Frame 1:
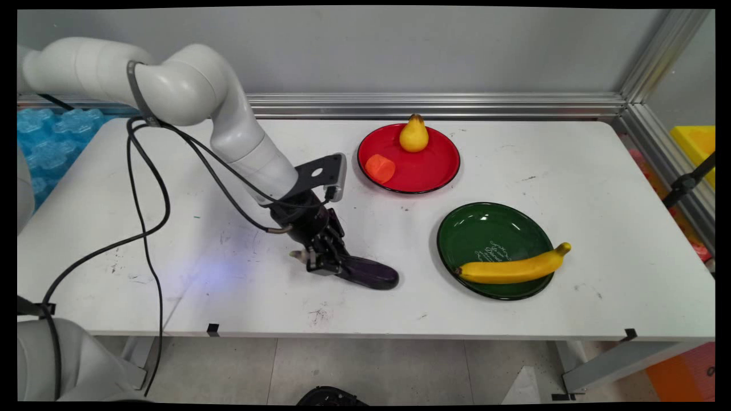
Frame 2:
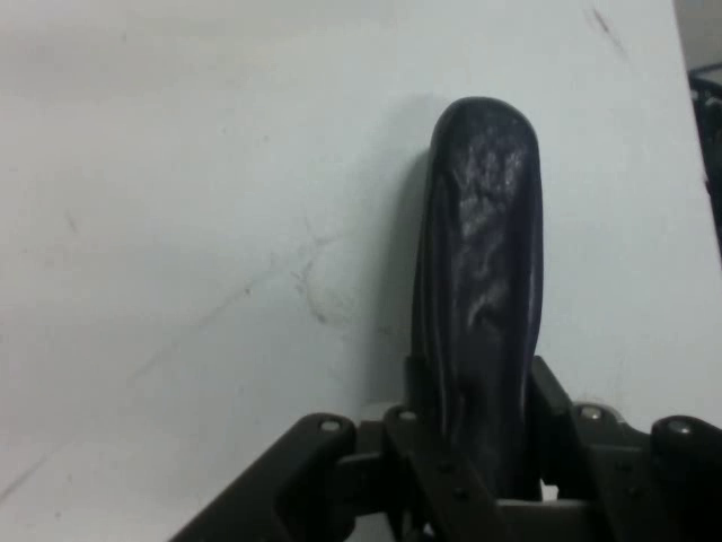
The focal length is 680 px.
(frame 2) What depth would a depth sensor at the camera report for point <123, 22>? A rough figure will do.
9 inches

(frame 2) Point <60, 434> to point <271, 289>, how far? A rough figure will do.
3 inches

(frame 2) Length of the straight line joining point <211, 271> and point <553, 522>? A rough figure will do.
6 inches

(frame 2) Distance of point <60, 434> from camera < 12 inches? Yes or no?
yes

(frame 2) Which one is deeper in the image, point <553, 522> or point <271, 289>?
point <271, 289>

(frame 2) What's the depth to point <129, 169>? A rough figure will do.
9 inches

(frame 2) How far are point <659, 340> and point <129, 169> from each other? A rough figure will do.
7 inches

